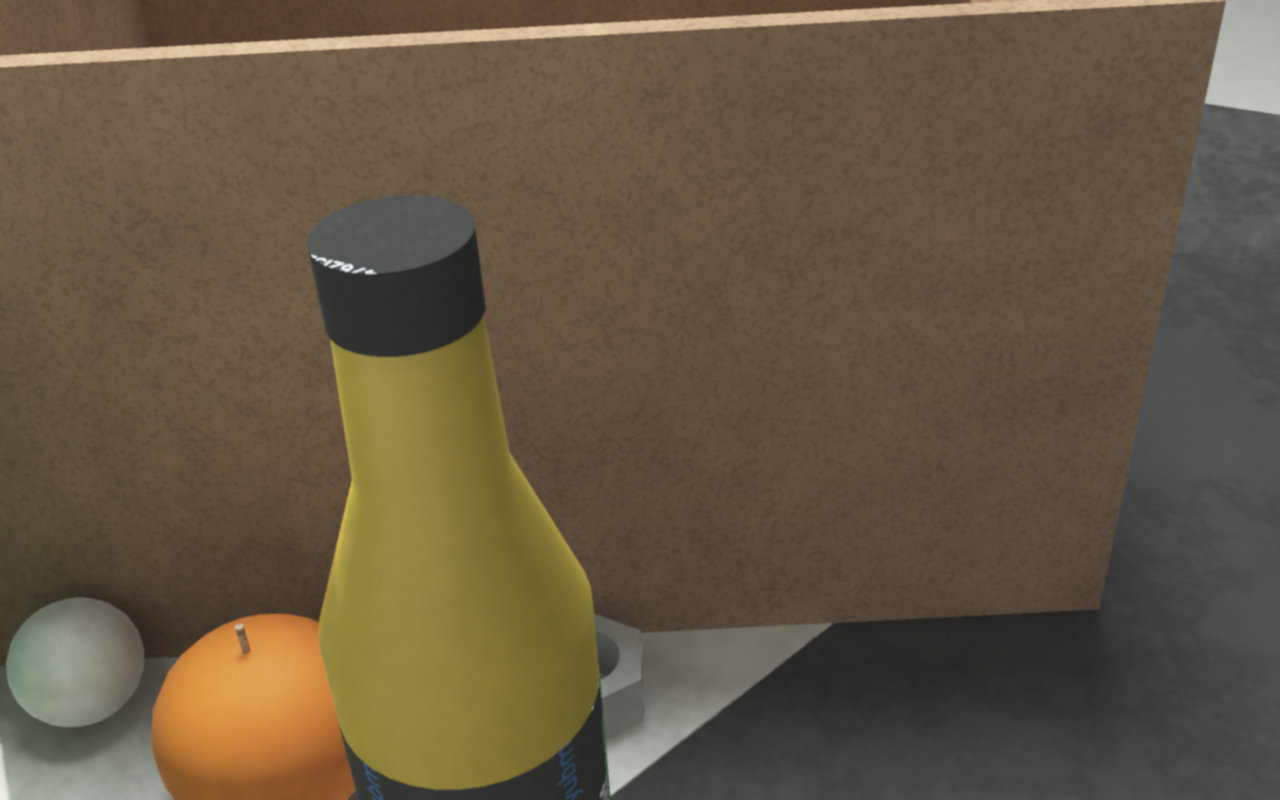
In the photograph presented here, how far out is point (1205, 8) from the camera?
1.147 feet

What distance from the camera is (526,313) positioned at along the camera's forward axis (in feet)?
1.304

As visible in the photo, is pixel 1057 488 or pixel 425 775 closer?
pixel 425 775

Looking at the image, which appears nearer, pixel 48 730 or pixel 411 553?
pixel 411 553

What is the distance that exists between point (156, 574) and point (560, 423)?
153mm

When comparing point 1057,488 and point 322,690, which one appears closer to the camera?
point 322,690

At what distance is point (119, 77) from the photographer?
353mm

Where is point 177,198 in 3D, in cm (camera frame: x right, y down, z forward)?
(-13.1, -5.7, 37.3)

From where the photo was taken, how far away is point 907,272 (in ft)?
1.289

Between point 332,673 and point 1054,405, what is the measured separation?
0.825 feet

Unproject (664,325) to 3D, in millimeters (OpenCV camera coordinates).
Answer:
(7, -23, 401)

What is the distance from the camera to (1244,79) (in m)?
2.564

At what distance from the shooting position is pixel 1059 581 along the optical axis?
0.466 m

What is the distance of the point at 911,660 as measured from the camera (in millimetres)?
459

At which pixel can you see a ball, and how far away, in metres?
[75,662], 0.426 metres

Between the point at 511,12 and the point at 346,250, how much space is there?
43.8 centimetres

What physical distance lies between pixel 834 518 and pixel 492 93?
0.607 feet

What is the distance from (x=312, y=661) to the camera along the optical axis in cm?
39.0
